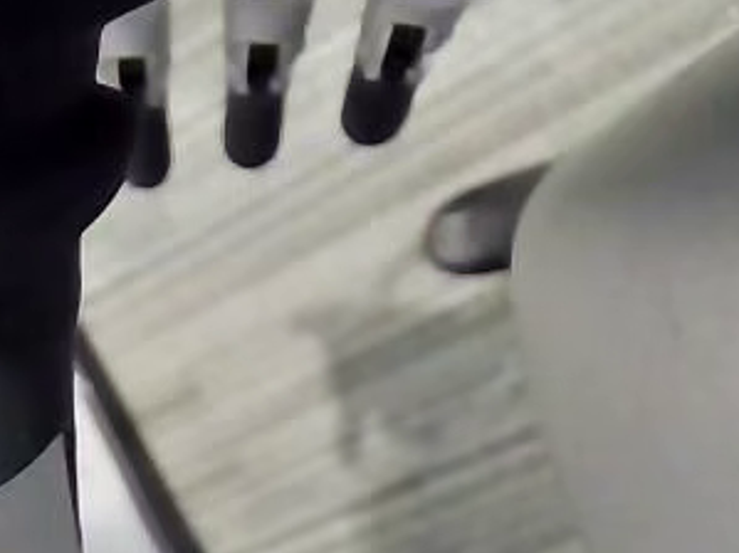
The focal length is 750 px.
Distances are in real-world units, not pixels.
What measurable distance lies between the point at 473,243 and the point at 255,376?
0.210 metres

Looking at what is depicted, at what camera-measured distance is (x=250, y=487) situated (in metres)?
0.647

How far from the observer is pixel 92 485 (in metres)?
0.563

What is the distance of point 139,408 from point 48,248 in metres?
0.625

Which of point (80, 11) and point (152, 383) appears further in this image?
point (152, 383)

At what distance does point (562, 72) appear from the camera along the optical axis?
0.631 m

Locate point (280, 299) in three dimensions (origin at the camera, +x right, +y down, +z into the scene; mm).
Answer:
(-76, 21, 646)

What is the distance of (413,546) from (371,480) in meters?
0.061

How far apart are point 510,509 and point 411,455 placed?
0.084 meters

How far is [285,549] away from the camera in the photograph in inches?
25.43

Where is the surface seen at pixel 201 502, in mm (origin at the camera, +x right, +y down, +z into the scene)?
(-146, 199, 647)

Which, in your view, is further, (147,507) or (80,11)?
(147,507)

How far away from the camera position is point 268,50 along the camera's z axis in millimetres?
168

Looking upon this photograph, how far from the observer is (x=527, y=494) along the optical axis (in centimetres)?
64.2

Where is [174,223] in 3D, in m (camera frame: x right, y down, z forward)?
(-0.171, -0.046, 0.648)

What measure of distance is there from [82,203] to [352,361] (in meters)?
0.587

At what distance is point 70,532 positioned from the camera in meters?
0.087

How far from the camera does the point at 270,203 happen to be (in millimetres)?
646

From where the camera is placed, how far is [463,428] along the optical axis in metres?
0.643

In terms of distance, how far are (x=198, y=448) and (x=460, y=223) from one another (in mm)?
291
